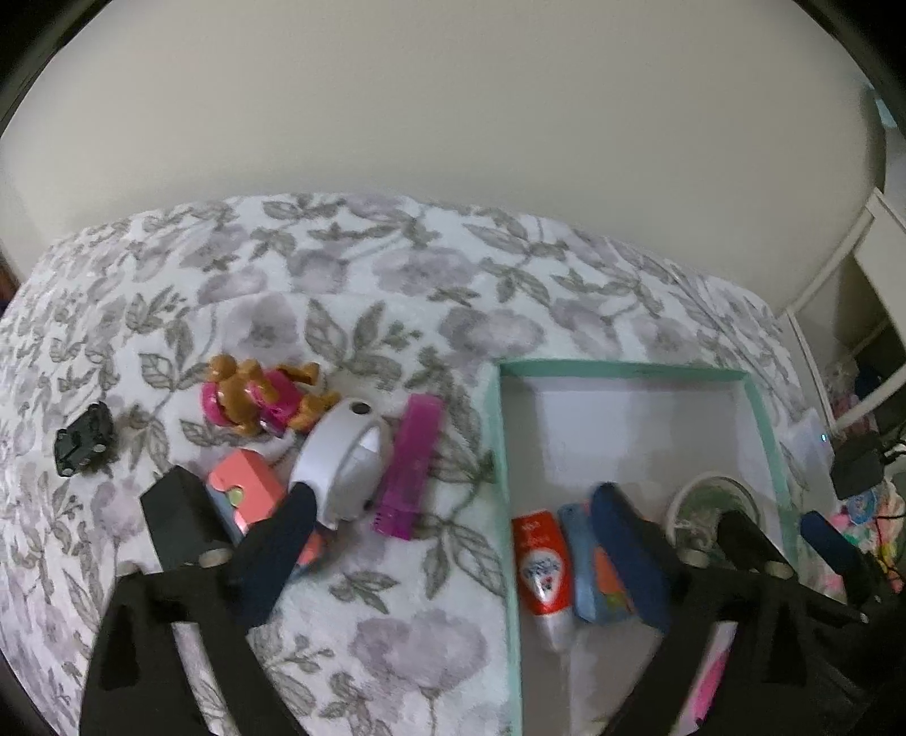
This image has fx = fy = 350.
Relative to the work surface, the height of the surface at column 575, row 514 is 0.7in.
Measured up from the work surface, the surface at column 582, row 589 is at 0.8in.
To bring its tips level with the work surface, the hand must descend 2.1in.
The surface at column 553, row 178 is 1.6in above the work surface.
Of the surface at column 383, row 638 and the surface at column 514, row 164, the surface at column 514, row 164 is higher.
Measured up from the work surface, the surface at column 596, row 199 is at 1.2in.
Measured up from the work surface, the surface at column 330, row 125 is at 2.8in.
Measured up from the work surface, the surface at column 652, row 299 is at 0.0in.
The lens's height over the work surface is 7.2in.
